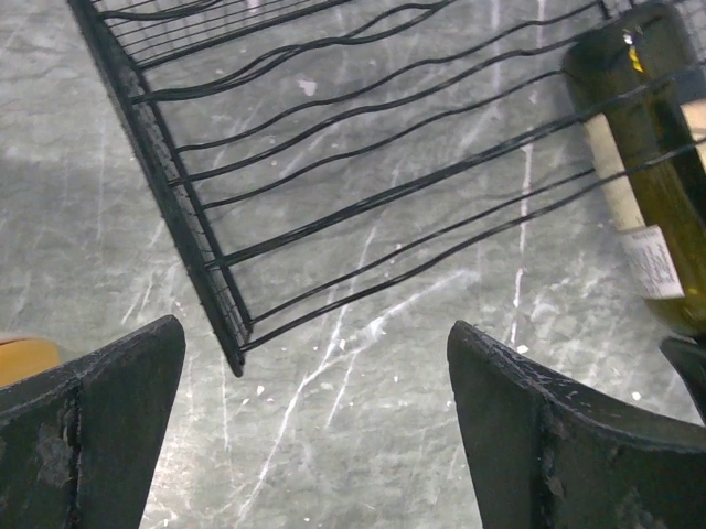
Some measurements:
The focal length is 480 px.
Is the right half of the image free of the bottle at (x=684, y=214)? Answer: No
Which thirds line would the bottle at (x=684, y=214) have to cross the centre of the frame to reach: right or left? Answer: Left
